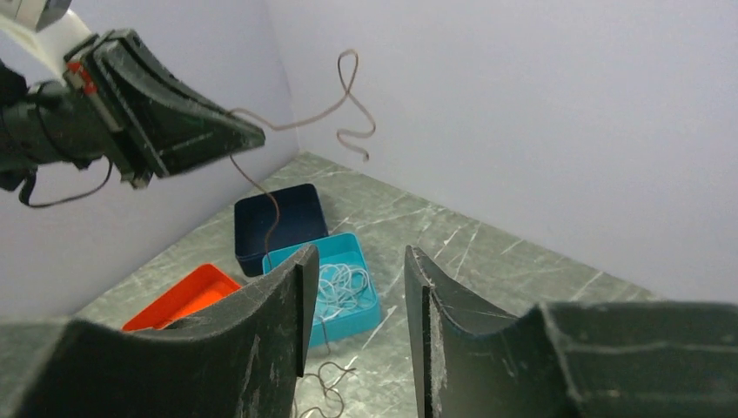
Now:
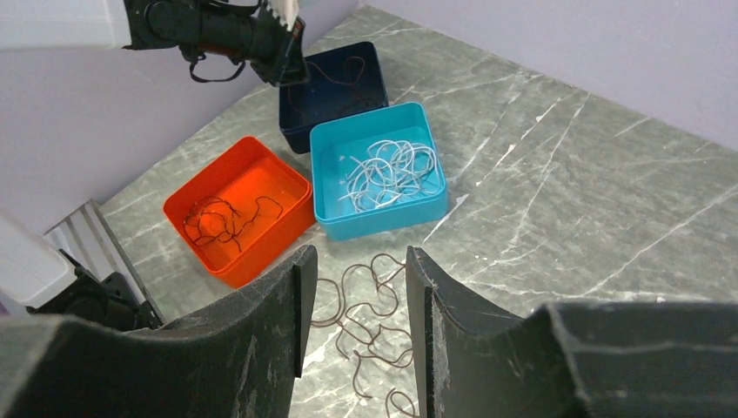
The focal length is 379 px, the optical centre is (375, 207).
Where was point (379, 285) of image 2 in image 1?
[326, 390]
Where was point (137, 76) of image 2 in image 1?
[104, 213]
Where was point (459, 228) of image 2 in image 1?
[391, 335]
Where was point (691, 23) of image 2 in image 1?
[531, 180]
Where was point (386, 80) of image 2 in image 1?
[325, 213]
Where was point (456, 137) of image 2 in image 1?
[384, 258]
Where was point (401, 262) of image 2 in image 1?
[344, 366]
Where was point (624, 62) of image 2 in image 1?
[498, 201]
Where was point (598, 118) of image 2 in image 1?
[488, 241]
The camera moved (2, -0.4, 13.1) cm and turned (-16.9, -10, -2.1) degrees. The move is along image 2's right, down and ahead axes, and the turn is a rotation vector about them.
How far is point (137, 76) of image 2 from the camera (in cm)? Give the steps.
In image 1: (104, 213)
Lens distortion: small
Without the rotation = (104, 213) rotated by (16.9, 10, 2.1) degrees = (187, 95)
Shift in x = 187 - 137 = 50 px
Pixels from centre = 187 - 375 = -188 px
Depth = (focal length * move right - pixels from centre * move ahead) / shift = (379 * 2 - (-188) * 13.1) / 50 = (758 - (-2462.8)) / 50 = 3220.8 / 50 = 64.4 cm
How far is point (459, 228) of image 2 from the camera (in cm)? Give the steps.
In image 1: (391, 335)
Lens distortion: small
Without the rotation = (391, 335) rotated by (16.9, 10, 2.1) degrees = (454, 222)
Shift in y = 222 - 228 = -6 px, too small to triangulate
Depth ~ 52.5 cm
